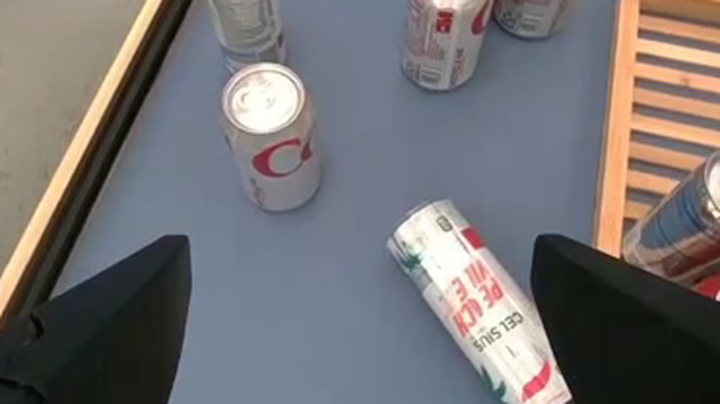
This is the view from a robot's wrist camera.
**What's the distance between the gripper's fingertips and the white can @ [268, 109]? Roughly is fine. Reply in plain English.**
Distance is 12 inches.

